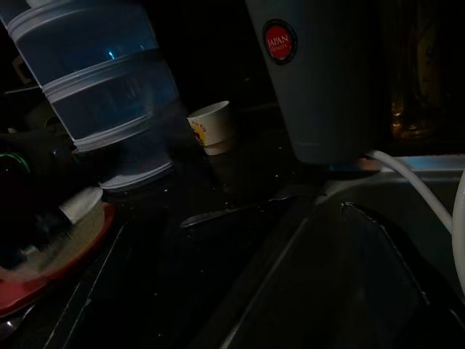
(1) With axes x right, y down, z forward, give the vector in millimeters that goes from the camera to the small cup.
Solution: (-36, -76, 516)
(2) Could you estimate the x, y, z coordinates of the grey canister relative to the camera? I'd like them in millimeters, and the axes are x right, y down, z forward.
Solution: (88, -123, 296)
